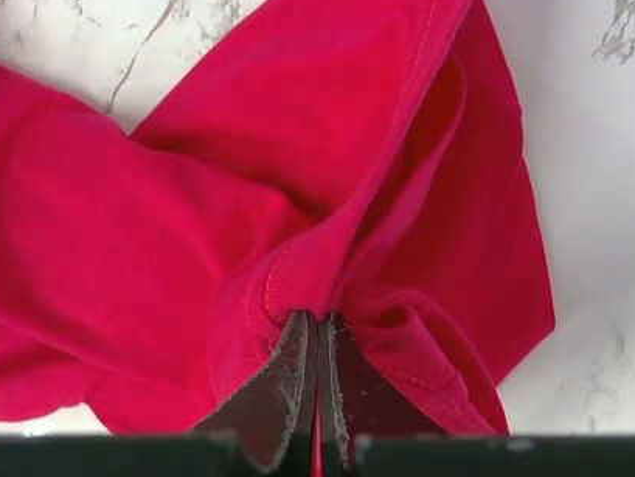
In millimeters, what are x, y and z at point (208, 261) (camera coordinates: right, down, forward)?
(-43, 9, 243)

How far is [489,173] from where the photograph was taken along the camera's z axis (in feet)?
0.712

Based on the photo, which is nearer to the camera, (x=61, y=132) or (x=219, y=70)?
(x=219, y=70)

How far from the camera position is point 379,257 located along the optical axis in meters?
0.206

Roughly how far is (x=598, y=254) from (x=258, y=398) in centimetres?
17.2

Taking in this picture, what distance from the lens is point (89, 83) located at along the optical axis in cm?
26.1

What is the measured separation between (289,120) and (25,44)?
12.7 cm

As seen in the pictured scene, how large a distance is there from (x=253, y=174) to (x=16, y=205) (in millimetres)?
104

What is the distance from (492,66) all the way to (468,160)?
0.035m

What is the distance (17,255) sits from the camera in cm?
26.0

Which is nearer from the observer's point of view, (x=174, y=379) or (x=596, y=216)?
(x=596, y=216)

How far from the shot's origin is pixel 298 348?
11.7cm

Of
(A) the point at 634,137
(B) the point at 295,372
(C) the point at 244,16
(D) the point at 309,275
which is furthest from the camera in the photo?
(C) the point at 244,16

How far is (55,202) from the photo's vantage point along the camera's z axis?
0.255 meters

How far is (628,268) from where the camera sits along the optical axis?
0.219 m

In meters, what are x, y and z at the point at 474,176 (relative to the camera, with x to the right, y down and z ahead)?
(0.056, -0.022, 0.217)

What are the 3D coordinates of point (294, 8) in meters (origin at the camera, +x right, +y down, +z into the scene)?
(-0.009, -0.086, 0.226)

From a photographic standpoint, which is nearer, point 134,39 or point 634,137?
point 634,137

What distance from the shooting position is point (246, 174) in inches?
9.51

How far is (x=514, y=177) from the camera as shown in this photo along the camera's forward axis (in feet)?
0.718

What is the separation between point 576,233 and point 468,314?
0.165 feet

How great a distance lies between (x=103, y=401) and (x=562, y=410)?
7.74 inches

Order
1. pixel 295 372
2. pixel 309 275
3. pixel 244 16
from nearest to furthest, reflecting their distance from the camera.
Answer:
pixel 295 372 → pixel 309 275 → pixel 244 16
